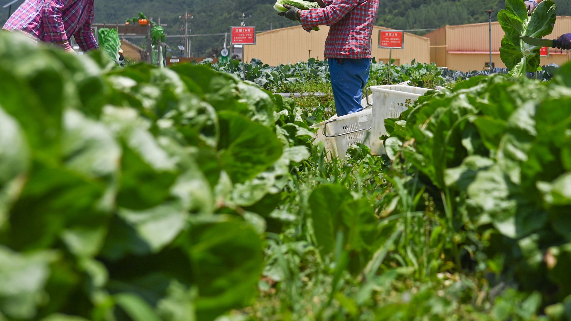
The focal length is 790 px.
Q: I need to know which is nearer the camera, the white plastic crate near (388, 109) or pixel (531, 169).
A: pixel (531, 169)
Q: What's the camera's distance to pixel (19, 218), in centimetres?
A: 217.0 cm
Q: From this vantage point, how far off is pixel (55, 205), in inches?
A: 85.7 in
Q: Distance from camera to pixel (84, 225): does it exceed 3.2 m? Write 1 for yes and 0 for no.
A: 0
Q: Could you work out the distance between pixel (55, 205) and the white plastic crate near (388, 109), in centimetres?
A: 282.7 cm
